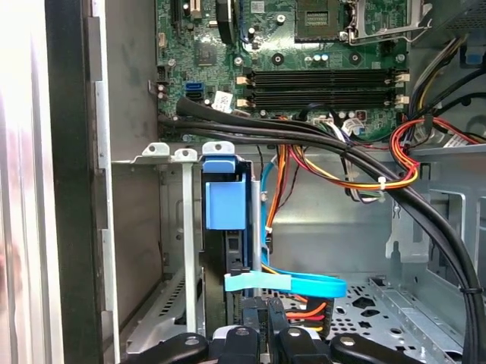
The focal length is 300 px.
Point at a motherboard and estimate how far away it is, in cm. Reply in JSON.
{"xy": [260, 58], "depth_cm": 29.4}
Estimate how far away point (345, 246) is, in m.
0.322
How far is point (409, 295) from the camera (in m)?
0.288
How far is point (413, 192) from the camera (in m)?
0.213
